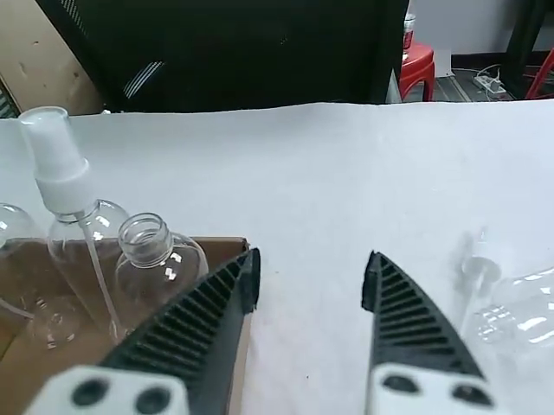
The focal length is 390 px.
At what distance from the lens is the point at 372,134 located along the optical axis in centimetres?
43.7

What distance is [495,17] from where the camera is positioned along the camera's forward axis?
1783 mm

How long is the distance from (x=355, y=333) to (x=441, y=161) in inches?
8.60

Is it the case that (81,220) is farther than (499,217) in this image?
No

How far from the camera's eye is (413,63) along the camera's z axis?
1.283 metres

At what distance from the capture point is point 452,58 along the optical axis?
1925 mm

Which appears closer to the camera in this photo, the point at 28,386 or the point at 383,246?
the point at 28,386

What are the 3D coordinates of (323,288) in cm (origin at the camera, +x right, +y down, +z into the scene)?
(2.7, 5.8, 28.0)

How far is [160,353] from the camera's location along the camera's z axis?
3.44 inches

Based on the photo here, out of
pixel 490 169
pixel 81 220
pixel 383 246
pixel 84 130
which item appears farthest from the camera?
pixel 84 130

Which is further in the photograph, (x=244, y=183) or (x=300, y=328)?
(x=244, y=183)

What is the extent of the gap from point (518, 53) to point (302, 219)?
6.073 ft

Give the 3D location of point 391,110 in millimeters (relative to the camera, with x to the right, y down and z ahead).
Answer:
(130, -119, 477)

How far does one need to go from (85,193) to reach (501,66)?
209.6 cm

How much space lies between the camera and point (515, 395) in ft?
0.707

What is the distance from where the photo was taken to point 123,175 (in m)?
0.402

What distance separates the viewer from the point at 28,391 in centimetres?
23.1

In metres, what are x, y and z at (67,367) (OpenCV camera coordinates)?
(-0.134, 0.098, 0.241)

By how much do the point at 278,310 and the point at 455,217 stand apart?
0.560 feet

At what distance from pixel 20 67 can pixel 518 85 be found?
1.950m

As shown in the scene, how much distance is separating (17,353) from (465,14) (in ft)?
6.794

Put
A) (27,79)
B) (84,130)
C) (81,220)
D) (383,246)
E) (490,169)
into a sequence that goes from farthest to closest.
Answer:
(27,79), (84,130), (490,169), (383,246), (81,220)

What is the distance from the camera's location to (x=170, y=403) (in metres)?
0.072
